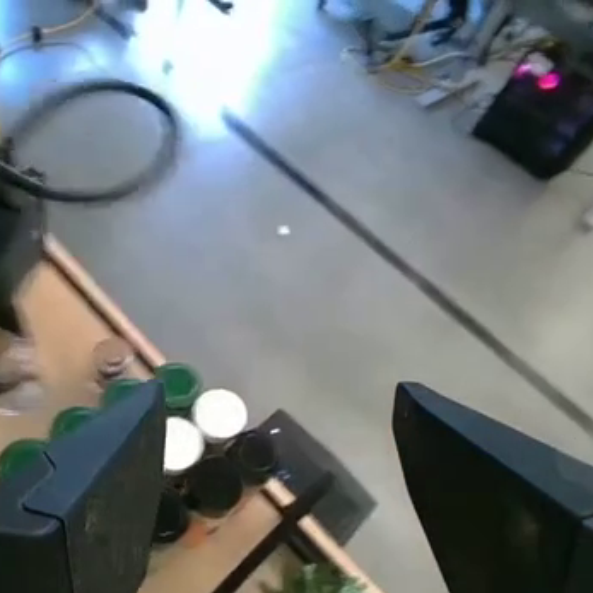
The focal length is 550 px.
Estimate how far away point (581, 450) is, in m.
1.784
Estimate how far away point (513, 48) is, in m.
3.102
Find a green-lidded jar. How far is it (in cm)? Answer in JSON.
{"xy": [180, 378], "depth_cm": 48.8}
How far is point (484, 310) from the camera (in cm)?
206.9
